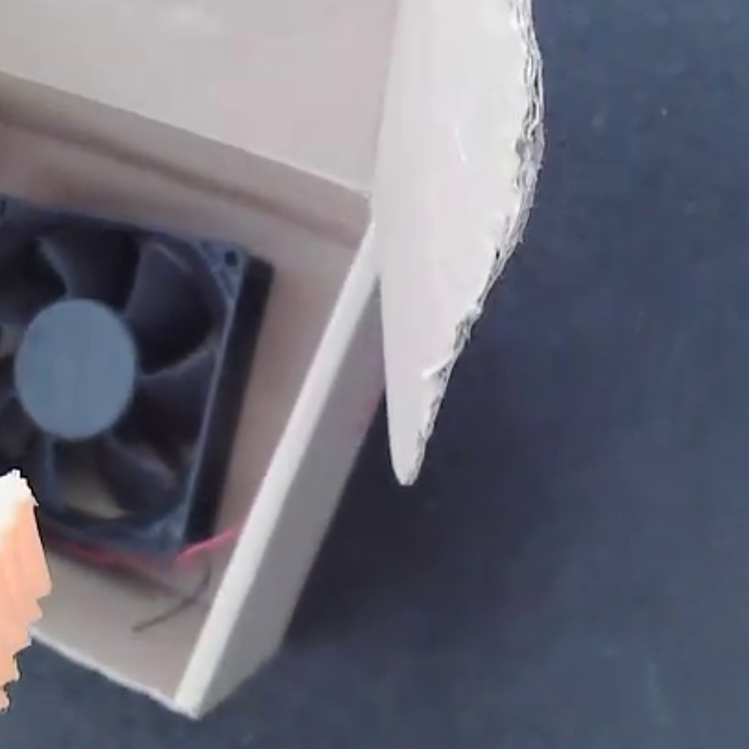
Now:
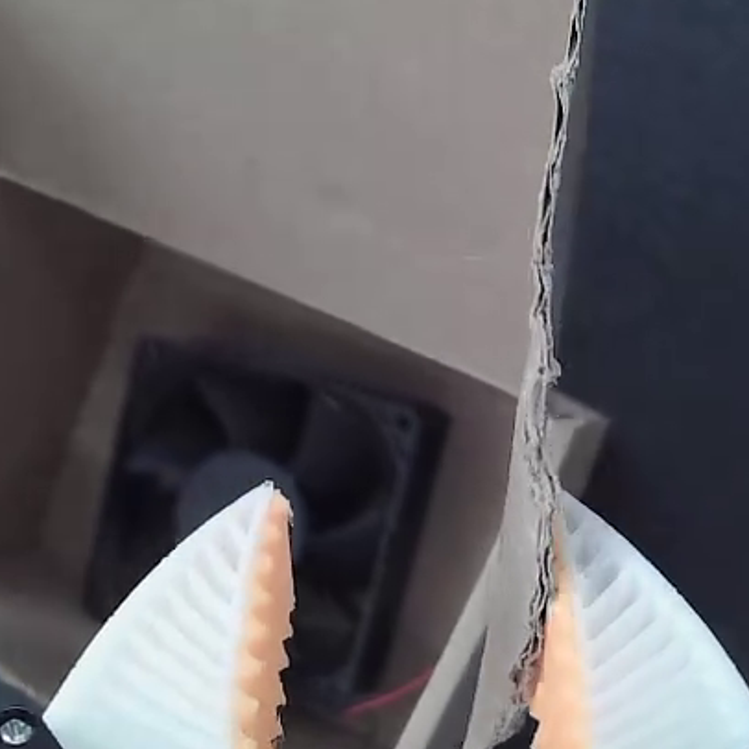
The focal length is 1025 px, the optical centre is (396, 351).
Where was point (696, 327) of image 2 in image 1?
hidden
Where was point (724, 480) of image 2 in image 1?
[544, 321]
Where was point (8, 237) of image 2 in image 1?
out of view
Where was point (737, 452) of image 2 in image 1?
[556, 295]
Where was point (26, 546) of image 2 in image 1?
out of view
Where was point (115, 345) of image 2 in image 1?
out of view
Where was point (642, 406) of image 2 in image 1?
hidden
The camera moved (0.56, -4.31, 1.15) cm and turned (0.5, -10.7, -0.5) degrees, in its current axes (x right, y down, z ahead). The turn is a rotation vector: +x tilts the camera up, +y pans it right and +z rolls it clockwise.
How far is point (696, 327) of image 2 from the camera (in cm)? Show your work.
Same point in image 1: hidden, so can't triangulate
Estimated depth ≈ 28.8 cm
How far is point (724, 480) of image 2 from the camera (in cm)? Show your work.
Same point in image 1: (544, 321)
Lens distortion: too large to triangulate
Estimated depth ≈ 28.1 cm
